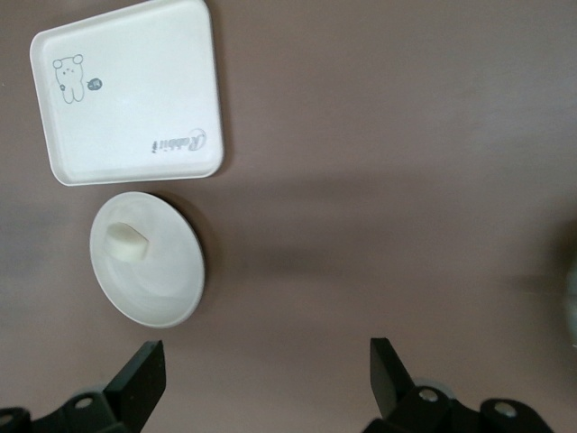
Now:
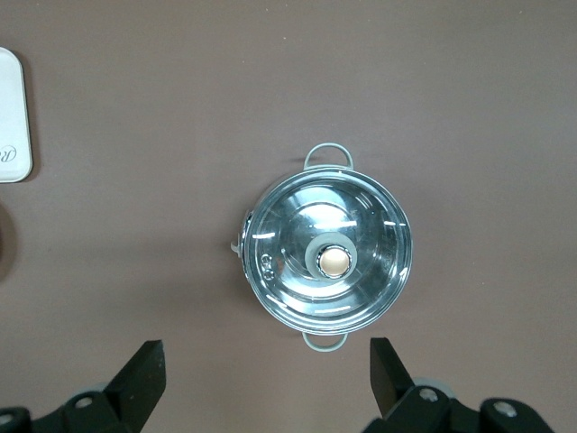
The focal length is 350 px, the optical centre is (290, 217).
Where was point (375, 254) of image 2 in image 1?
out of view
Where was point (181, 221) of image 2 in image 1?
[438, 236]
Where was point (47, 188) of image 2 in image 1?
[242, 184]
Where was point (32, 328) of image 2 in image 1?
[228, 359]
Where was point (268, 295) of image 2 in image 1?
out of view
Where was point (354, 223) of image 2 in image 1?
out of view
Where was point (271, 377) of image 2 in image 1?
out of view
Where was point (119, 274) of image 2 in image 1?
[336, 308]
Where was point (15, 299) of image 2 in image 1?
[210, 321]
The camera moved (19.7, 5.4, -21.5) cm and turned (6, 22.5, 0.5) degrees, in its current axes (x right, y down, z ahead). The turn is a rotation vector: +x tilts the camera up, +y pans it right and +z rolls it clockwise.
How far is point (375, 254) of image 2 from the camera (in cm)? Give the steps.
In image 1: out of view, so can't triangulate
Estimated depth ≈ 57.2 cm
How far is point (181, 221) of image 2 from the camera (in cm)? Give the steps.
In image 1: (438, 236)
Lens distortion: small
With the camera's turn undone = (438, 236) rotated by (-6, -22.5, -0.5) degrees = (293, 270)
Disparity in x = 293 - 181 = 112 px
Pixels from centre = 293 - 290 = 3 px
Depth = (focal length · move right - pixels from centre · move ahead) / disparity = (350 · 19.7 - 3 · (-21.5)) / 112 = (6895 - (-64.5)) / 112 = 6959.5 / 112 = 62.1 cm
